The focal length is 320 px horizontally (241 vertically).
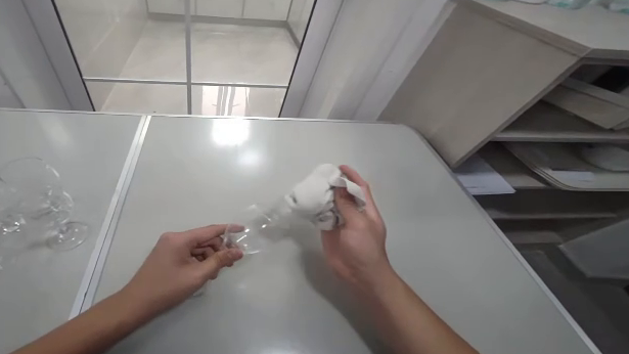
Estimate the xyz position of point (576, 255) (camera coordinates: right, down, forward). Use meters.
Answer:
(0.943, 0.361, 1.532)

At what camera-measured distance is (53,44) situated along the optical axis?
0.655 meters

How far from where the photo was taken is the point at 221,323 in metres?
0.393

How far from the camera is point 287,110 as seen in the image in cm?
113.6

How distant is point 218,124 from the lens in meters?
2.828

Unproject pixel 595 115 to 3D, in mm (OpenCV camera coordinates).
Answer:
(561, -178, 779)

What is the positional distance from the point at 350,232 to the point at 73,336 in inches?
12.19

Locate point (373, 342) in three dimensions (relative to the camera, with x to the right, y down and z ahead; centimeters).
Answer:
(5.6, 23.2, 41.5)

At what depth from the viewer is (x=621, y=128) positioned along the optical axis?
2.634 ft

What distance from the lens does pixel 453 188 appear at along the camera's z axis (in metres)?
0.673

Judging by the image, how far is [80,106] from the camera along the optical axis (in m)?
0.880

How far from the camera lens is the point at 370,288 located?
0.392 metres

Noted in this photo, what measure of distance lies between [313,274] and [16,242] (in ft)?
1.329

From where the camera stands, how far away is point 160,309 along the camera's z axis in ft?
1.090

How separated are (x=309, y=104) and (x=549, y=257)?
1255mm

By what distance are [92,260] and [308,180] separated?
1.044ft
